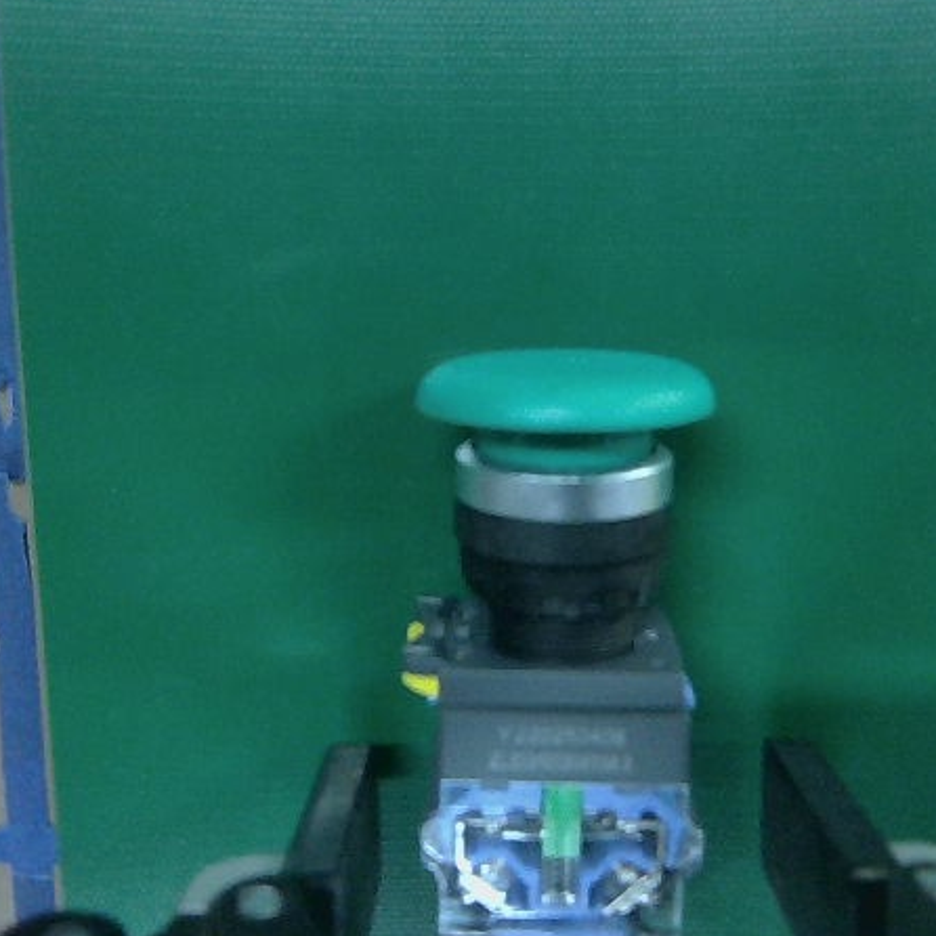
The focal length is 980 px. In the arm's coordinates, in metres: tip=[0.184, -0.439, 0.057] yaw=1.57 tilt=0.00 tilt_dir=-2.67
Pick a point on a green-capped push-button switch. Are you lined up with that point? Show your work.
Green-capped push-button switch: at (544, 408)
Where the gripper would land: (567, 790)
Offset right in the picture ≈ -0.004 m
Offset up in the picture ≈ 0.065 m
Picture right, in the arm's axes = (cos(yaw), sin(yaw)) = (cos(1.57), sin(1.57)) = (0.001, 1.000)
Picture up, in the arm's axes = (-sin(yaw), cos(yaw)) = (-1.000, 0.001)
Move = offset right * picture right + offset up * picture up = -0.004 * (0.001, 1.000) + 0.065 * (-1.000, 0.001) = (-0.065, -0.004) m
Goal = tip + move = (0.184, -0.439) + (-0.065, -0.004) = (0.119, -0.443) m
Length of the move = sqrt((-0.065)^2 + (-0.004)^2) = 0.065 m
Lined up (within 0.02 m)? 0.065 >= 0.02, so no
